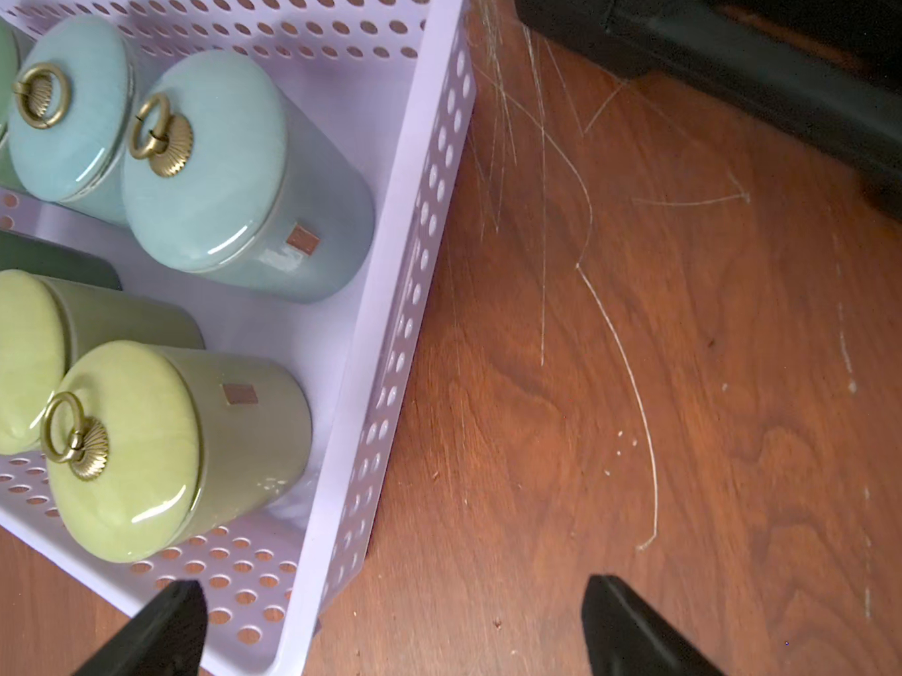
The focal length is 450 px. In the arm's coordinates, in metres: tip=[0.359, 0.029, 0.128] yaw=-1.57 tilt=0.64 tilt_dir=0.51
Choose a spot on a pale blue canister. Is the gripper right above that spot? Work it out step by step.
Pale blue canister: pixel (248, 200)
Going straight down, the gripper lands at: (485, 495)
Error right in the picture ≈ -0.069 m
Error up in the picture ≈ 0.106 m
Picture right, in the arm's axes = (cos(yaw), sin(yaw)) = (cos(-1.57), sin(-1.57)) = (0.001, -1.000)
Picture up, in the arm's axes = (-sin(yaw), cos(yaw)) = (1.000, 0.001)
Move = error right · picture right + error up · picture up = -0.069 · (0.001, -1.000) + 0.106 · (1.000, 0.001) = (0.106, 0.069) m
Goal = tip + move = (0.359, 0.029) + (0.106, 0.069) = (0.465, 0.098) m
Length of the move = √(0.106² + 0.069²) = 0.126 m
Lined up (within 0.02 m)? 0.126 ≥ 0.02, so no
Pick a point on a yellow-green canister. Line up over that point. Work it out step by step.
Yellow-green canister: pixel (177, 432)
Going straight down, the gripper lands at: (485, 495)
Error right in the picture ≈ -0.099 m
Error up in the picture ≈ 0.029 m
Picture right, in the arm's axes = (cos(yaw), sin(yaw)) = (cos(-1.57), sin(-1.57)) = (0.001, -1.000)
Picture up, in the arm's axes = (-sin(yaw), cos(yaw)) = (1.000, 0.001)
Move = error right · picture right + error up · picture up = -0.099 · (0.001, -1.000) + 0.029 · (1.000, 0.001) = (0.029, 0.099) m
Goal = tip + move = (0.359, 0.029) + (0.029, 0.099) = (0.388, 0.128) m
Length of the move = √(0.029² + 0.099²) = 0.103 m
Lined up before the move (within 0.02 m)? 0.103 ≥ 0.02, so no
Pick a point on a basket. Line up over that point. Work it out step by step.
Basket: pixel (353, 35)
Going straight down, the gripper lands at: (485, 495)
Error right in the picture ≈ -0.054 m
Error up in the picture ≈ 0.199 m
Picture right, in the arm's axes = (cos(yaw), sin(yaw)) = (cos(-1.57), sin(-1.57)) = (0.001, -1.000)
Picture up, in the arm's axes = (-sin(yaw), cos(yaw)) = (1.000, 0.001)
Move = error right · picture right + error up · picture up = -0.054 · (0.001, -1.000) + 0.199 · (1.000, 0.001) = (0.199, 0.054) m
Goal = tip + move = (0.359, 0.029) + (0.199, 0.054) = (0.558, 0.083) m
Length of the move = √(0.199² + 0.054²) = 0.206 m
Lined up before the move (within 0.02 m)? 0.206 ≥ 0.02, so no
